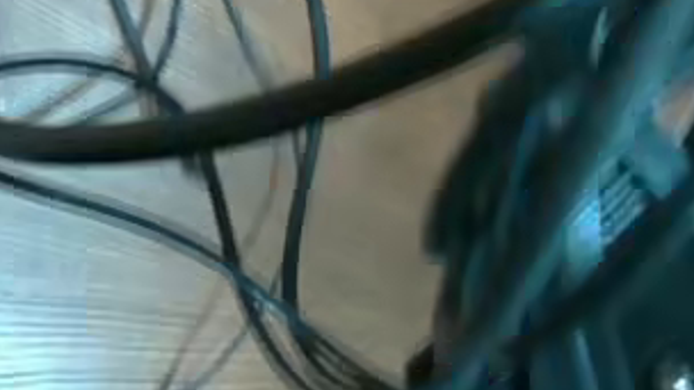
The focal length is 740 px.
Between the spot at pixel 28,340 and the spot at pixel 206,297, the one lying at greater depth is the spot at pixel 206,297.
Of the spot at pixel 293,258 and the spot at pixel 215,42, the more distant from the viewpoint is the spot at pixel 293,258.
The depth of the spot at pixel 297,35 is 34 centimeters.
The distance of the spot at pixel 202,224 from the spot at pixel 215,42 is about 9 centimeters.
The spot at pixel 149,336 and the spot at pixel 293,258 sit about 10 centimeters from each other.
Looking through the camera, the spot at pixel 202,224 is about 34 centimeters away.
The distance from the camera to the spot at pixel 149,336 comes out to 34 centimeters.
